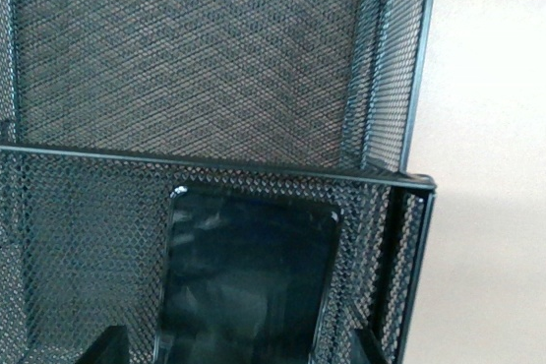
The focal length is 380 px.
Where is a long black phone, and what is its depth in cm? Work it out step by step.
Pixel: (240, 305)
Edge pixels: (161, 306), (317, 324)
Apparent span = √((317 - 161)² + (324 - 306)²) = 157 px
Real span ≈ 7.0 cm
Depth = focal length · real span / apparent span = 380 · 7.0 / 157 = 16.9 cm
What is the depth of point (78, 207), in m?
0.29
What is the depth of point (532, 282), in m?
0.32
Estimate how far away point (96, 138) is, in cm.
28.0
